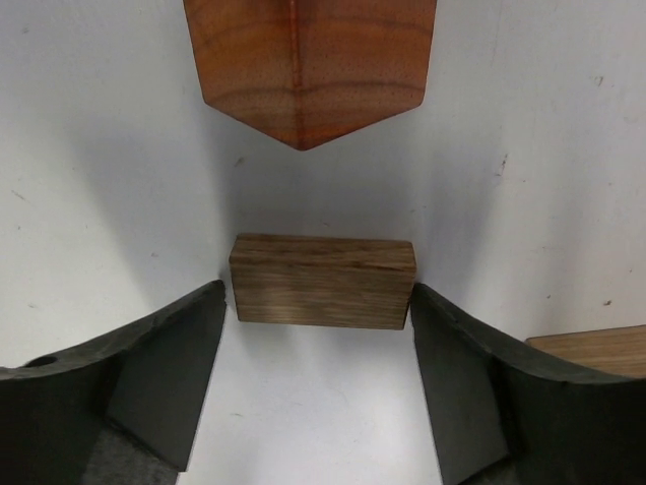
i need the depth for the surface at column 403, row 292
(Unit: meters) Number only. 0.129
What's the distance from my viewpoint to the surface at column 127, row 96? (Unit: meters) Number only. 0.109
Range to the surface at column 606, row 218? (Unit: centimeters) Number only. 12.3
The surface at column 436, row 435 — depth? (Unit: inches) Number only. 4.4
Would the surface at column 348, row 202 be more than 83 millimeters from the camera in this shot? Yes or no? yes
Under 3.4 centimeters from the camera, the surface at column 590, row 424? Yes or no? no
